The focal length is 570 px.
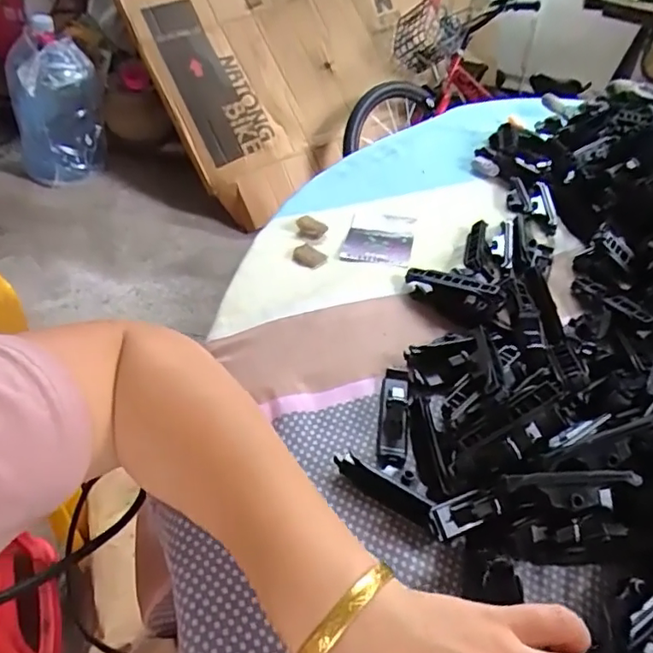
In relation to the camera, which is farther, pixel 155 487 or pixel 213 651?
pixel 155 487

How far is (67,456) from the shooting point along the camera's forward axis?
0.285 metres

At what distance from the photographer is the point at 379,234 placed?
21.50 inches

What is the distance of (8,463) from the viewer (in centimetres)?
25.5

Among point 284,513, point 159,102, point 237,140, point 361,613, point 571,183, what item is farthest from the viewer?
point 159,102

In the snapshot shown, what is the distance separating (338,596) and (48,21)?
8.364ft

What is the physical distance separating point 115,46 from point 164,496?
2.634 m

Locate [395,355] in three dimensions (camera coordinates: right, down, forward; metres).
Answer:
(0.051, 0.021, 0.426)

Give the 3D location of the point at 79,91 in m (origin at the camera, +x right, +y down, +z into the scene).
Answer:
(-0.926, -0.884, 2.158)

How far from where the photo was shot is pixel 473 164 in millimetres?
665

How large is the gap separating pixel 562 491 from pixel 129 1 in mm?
2666

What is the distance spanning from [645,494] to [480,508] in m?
0.094

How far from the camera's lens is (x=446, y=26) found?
2082 millimetres

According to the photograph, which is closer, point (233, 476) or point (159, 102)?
point (233, 476)

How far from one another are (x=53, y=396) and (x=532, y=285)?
0.377 m

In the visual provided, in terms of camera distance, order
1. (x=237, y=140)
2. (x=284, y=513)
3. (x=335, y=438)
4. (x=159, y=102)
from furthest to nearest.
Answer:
(x=159, y=102)
(x=237, y=140)
(x=335, y=438)
(x=284, y=513)

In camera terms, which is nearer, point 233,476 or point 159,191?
point 233,476

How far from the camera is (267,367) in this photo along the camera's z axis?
40.1 cm

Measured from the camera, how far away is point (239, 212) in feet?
7.207

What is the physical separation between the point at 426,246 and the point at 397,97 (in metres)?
1.749

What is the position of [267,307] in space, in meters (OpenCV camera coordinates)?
(-0.047, -0.016, 0.465)

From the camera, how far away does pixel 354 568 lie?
9.64 inches

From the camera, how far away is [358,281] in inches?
18.90
